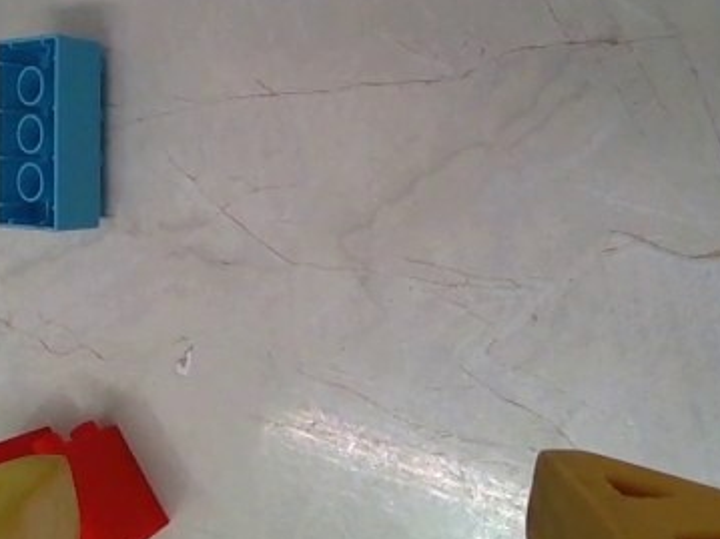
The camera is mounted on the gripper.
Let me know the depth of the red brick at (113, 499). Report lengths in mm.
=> About 255 mm from the camera.
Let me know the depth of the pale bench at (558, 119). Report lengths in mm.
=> About 194 mm from the camera.
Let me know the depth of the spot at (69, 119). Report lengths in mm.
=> About 246 mm from the camera.
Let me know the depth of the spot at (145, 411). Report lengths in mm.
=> About 267 mm from the camera.
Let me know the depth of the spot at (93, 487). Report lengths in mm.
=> About 252 mm from the camera.
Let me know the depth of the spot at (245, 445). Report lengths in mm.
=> About 248 mm from the camera.
